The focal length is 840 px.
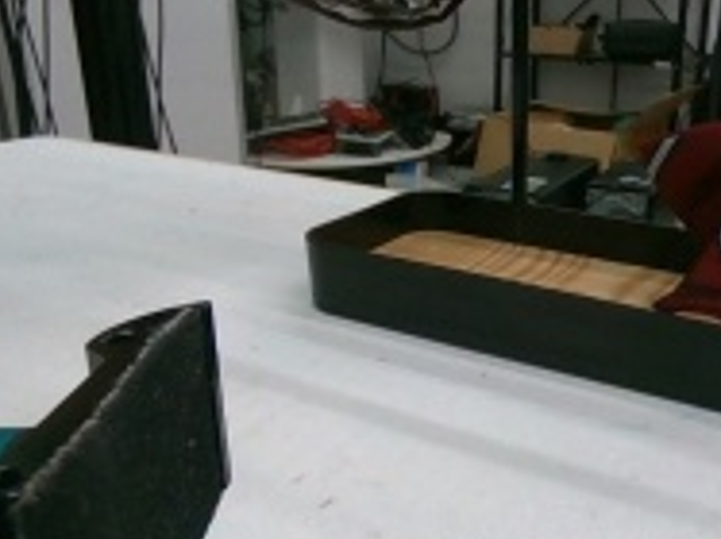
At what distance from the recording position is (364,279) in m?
0.329

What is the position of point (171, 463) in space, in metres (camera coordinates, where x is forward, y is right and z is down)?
(0.086, -0.019, 0.020)

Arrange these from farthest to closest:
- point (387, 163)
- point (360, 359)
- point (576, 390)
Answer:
point (387, 163)
point (360, 359)
point (576, 390)

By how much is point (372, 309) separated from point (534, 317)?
0.070 meters

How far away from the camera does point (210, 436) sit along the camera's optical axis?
0.316 feet

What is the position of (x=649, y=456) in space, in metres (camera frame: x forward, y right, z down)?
(0.236, 0.085, 0.055)

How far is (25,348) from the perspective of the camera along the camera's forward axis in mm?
330

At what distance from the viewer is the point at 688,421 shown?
9.98 inches

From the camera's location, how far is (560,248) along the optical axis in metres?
0.378

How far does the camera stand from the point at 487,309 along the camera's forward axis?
0.299 m

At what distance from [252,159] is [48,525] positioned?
292.9 cm

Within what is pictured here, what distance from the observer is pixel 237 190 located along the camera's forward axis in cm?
54.8

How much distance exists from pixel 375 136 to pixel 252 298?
2.667 meters

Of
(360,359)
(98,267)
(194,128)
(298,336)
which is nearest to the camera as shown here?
(360,359)

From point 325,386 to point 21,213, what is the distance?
0.962 feet

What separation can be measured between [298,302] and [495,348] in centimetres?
9.8

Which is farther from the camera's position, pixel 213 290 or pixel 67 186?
pixel 67 186

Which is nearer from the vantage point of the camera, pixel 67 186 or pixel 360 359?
pixel 360 359

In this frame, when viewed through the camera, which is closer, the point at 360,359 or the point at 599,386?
the point at 599,386

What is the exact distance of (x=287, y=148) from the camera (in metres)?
2.964

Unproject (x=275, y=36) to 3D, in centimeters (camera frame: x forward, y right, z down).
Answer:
(313.3, -29.2, -83.7)

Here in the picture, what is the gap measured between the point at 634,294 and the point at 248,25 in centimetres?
285.7

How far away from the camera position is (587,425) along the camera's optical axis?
25.5 cm
